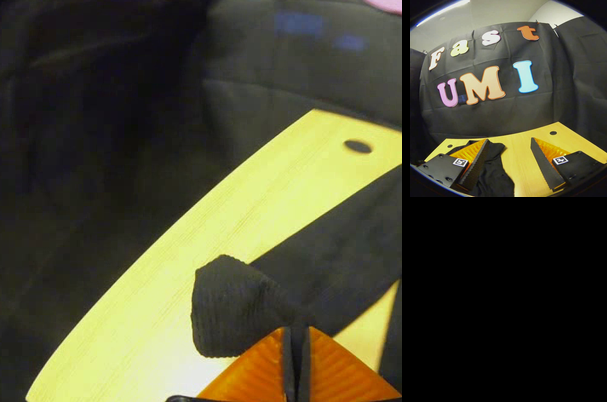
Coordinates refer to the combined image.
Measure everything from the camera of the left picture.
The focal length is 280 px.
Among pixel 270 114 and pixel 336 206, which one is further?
pixel 270 114

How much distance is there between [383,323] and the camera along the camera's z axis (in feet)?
0.497

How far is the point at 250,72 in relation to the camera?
2.349 ft

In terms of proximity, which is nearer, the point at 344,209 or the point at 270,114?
the point at 344,209

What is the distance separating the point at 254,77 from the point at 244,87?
48 millimetres

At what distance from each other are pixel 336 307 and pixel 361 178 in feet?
0.738

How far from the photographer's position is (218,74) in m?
0.767

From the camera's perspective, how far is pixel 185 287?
0.221 m

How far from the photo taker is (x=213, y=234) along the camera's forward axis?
269 millimetres

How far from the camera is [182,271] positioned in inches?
9.30

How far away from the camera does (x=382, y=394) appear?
0.172 feet

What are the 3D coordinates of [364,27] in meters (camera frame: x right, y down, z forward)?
(0.337, -0.508, 0.446)

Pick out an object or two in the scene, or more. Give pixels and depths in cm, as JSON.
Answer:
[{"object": "black cloth wall", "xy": [301, 68], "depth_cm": 62.0}, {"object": "bare tabletop", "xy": [157, 281], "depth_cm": 23.1}]

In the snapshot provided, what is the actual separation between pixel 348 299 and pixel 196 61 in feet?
2.610

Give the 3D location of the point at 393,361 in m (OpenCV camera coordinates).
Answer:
(0.125, 0.134, 0.122)

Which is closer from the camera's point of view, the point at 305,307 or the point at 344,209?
the point at 305,307

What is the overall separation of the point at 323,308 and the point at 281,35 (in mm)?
757

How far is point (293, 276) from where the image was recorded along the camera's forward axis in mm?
205
